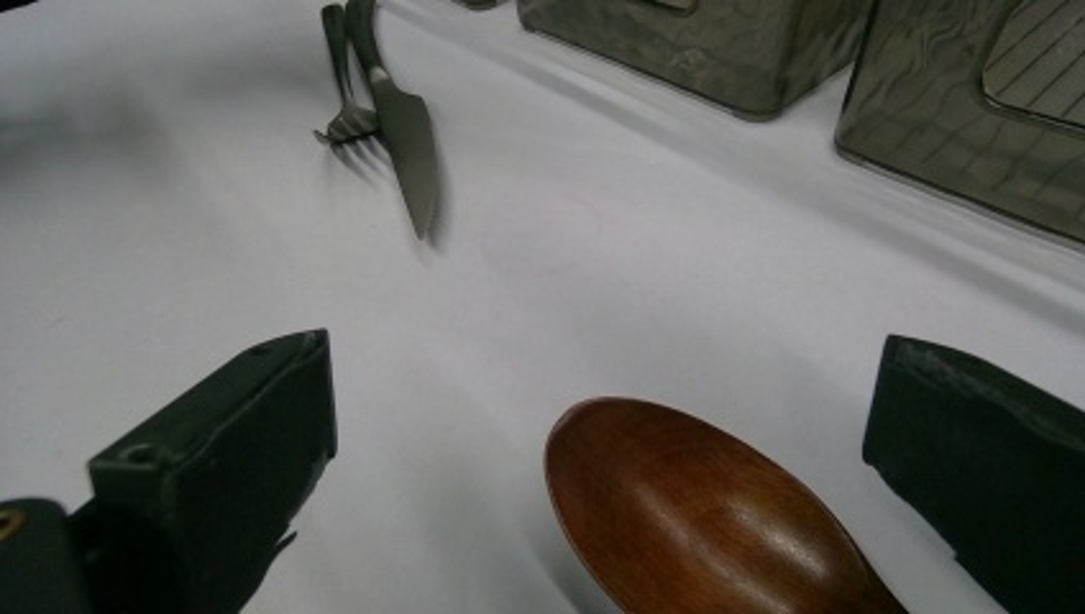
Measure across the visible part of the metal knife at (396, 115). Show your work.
Physical size ≈ 2.0 cm
Endpoints: (380, 121), (426, 105)
Apparent size = √((426 - 380)² + (121 - 105)²) = 49 px
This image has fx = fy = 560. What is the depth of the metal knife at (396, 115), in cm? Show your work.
Depth = focal length × physical size / apparent size = 560 × 2.0 / 49 = 22.9 cm
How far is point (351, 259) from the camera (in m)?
0.185
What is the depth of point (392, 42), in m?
0.292
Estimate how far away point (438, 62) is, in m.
0.269
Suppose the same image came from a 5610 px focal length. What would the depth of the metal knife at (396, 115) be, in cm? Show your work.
Depth = focal length × physical size / apparent size = 5610 × 2.0 / 49 = 229.0 cm
